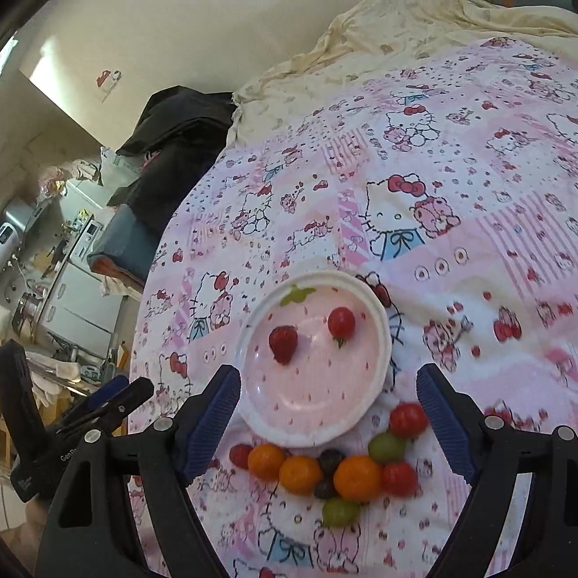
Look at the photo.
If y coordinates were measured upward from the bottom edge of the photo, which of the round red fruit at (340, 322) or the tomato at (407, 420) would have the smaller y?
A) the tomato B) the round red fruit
A) the tomato

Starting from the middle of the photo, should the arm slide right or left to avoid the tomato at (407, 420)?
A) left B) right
A) left

